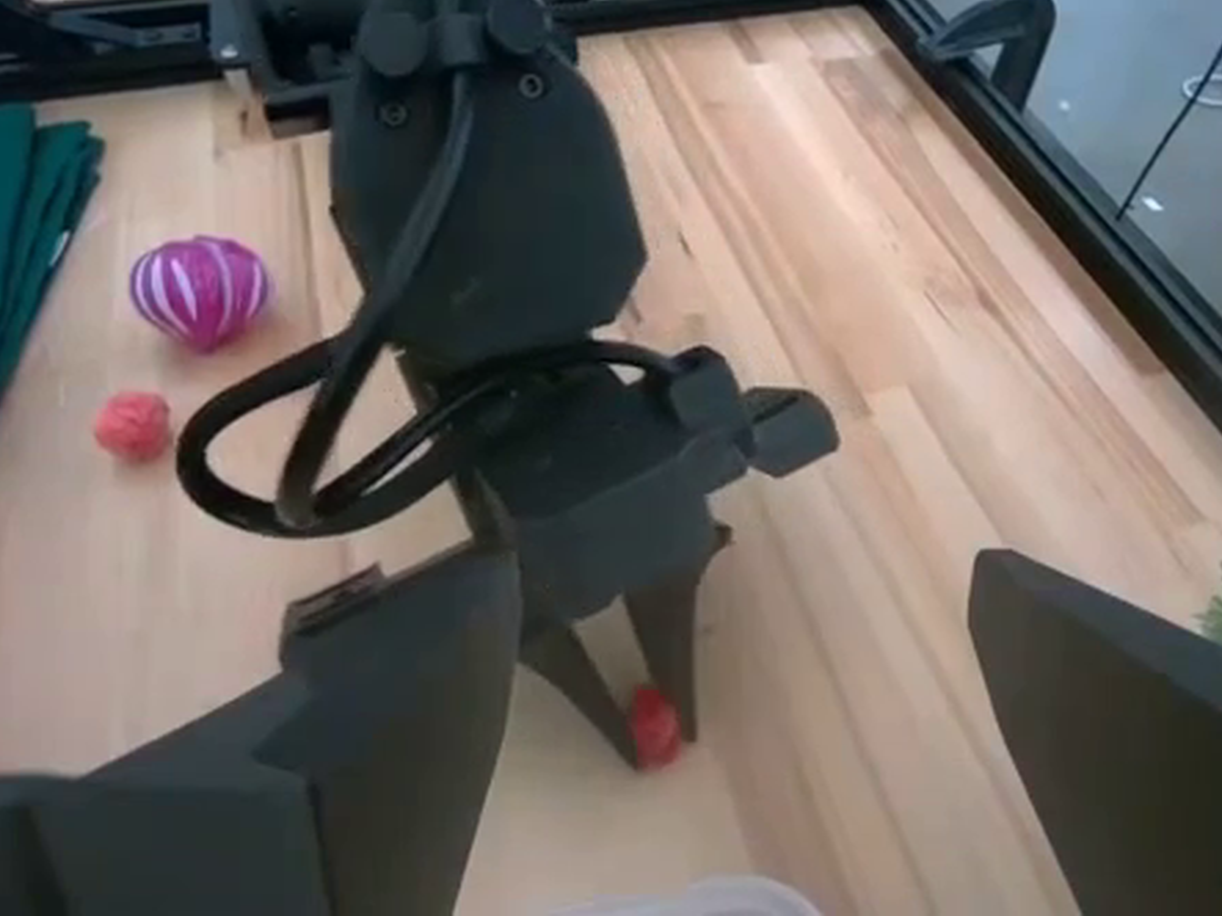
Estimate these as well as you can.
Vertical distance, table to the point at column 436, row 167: 20 centimeters
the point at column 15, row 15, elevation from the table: 5 centimeters
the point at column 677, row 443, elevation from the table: 14 centimeters
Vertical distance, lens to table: 32 centimeters
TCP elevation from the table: 22 centimeters
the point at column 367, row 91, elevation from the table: 21 centimeters
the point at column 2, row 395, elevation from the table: 0 centimeters
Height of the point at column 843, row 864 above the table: 0 centimeters
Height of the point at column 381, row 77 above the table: 22 centimeters
